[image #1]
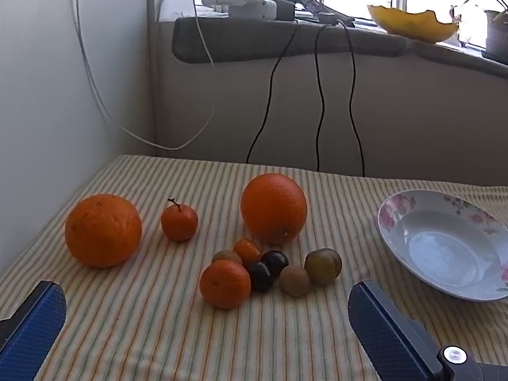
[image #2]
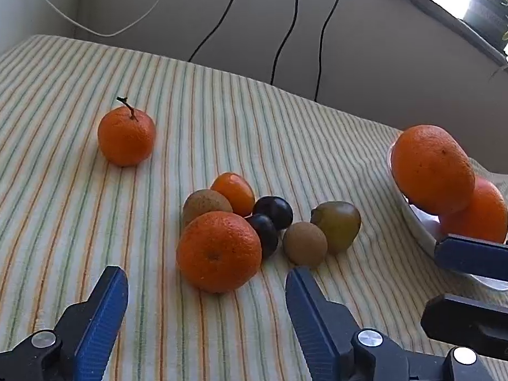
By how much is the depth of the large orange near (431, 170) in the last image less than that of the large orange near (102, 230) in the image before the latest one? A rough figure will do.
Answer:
3 in
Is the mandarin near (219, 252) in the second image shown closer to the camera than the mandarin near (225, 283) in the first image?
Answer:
yes
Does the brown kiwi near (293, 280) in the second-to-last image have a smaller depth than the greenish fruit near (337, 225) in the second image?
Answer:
no
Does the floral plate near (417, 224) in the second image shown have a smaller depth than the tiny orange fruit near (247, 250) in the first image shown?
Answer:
yes
